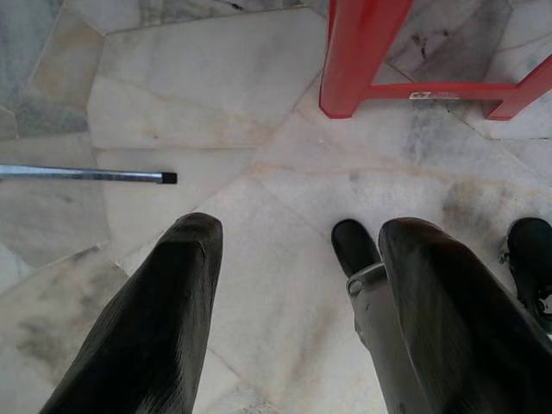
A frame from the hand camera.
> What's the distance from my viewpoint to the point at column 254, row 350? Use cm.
That's 68.1 cm.
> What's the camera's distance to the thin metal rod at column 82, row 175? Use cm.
About 55.9 cm from the camera.
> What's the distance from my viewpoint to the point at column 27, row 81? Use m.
About 0.736 m.
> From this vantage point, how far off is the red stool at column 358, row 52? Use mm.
I'd say 397 mm.
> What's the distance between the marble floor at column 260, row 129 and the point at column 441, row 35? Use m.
roughly 0.362 m
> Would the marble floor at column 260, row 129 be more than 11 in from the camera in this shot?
Yep
